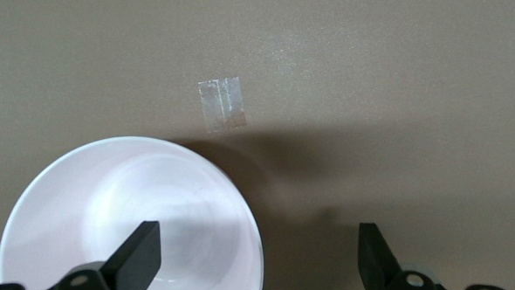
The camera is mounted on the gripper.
> right of the claw: the pink bowl at 131,210?
Nope.
> Determine if the end effector, advanced 6 cm along its pointing direction, would still be short of the pink bowl at 131,210.
Nope.
